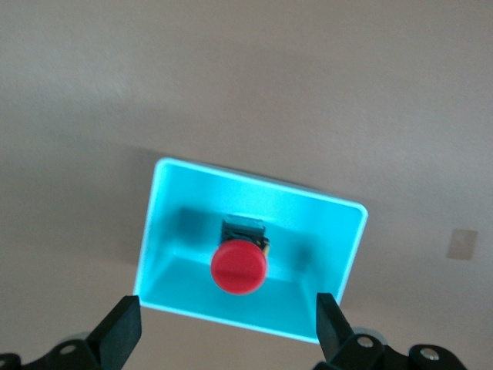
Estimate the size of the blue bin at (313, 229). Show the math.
Actual size ≈ 14.2 cm
Edge pixels: (145, 229), (349, 273)
Size in the image = √((349 − 145)² + (273 − 229)²) = 209 px
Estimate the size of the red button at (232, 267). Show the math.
Actual size ≈ 3.6 cm
Edge pixels: (211, 267), (266, 267)
Size in the image = 266 − 211 = 55 px
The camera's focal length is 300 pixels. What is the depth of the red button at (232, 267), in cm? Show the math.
Depth = focal length × actual size / size in the image = 300 × 3.6 / 55 = 19.6 cm
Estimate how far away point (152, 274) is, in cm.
23.1
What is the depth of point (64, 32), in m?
0.24
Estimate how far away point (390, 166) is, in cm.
26.1
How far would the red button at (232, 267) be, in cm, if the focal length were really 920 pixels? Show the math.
Depth = focal length × actual size / size in the image = 920 × 3.6 / 55 = 60.2 cm
